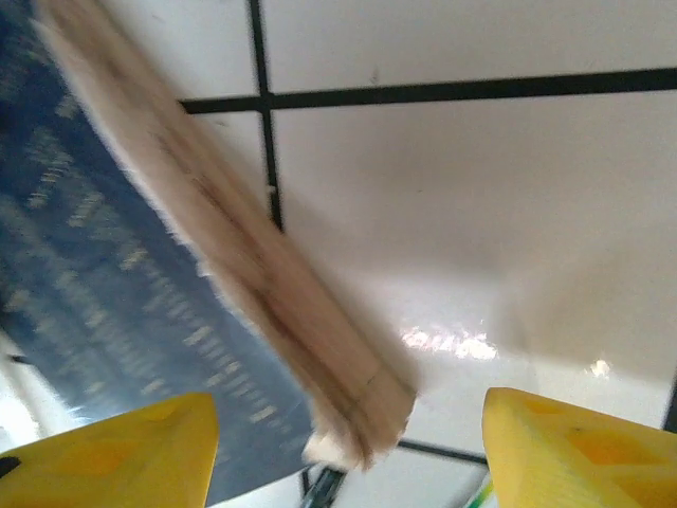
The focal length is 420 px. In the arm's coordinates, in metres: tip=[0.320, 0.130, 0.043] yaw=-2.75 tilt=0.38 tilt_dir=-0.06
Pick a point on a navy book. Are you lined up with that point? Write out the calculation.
Navy book: pixel (106, 265)
Spot straight below the gripper: (372, 365)
Offset right in the image: about -0.086 m
Offset up in the image: about 0.022 m
Image right, in the arm's axes = (cos(yaw), sin(yaw)) = (cos(-2.75), sin(-2.75)) = (-0.924, -0.382)
Image up, in the arm's axes = (-sin(yaw), cos(yaw)) = (0.382, -0.924)
Move = offset right * image right + offset up * image up = -0.086 * (-0.924, -0.382) + 0.022 * (0.382, -0.924) = (0.088, 0.013) m
Goal = tip + move = (0.320, 0.130) + (0.088, 0.013) = (0.408, 0.143) m
Length of the move = sqrt(0.088^2 + 0.013^2) = 0.089 m
Lined up (within 0.02 m)? 0.089 >= 0.02, so no
